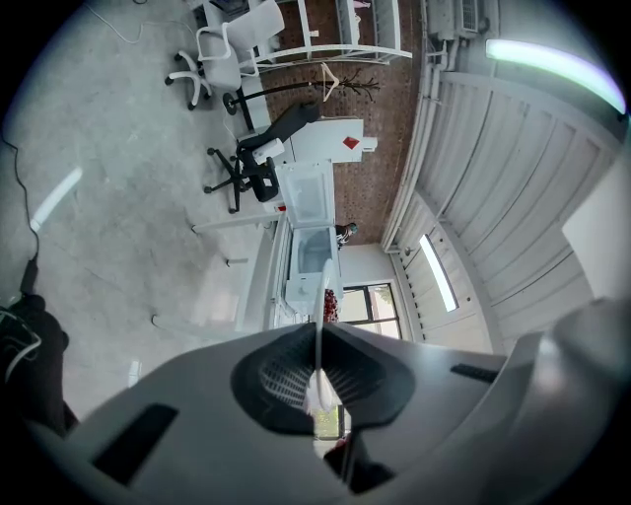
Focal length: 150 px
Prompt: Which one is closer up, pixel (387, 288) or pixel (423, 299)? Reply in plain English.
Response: Closer: pixel (423, 299)

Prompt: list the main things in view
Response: office chairs, open white chest, coat stand with hanger, white shelving, brick wall, ceiling lights, gripper

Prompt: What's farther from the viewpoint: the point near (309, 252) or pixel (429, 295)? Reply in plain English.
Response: The more distant is pixel (429, 295).

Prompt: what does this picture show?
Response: A sideways fisheye view from a gripper of a workshop-like room with a concrete floor, a brick wall, office chairs and an open white chest.

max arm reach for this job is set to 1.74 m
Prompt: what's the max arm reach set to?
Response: 1.74 m

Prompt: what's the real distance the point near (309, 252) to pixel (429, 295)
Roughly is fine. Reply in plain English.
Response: About 2.7 metres.

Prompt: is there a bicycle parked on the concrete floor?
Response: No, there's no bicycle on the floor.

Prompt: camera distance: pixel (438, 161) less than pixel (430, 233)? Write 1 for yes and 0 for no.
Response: 1

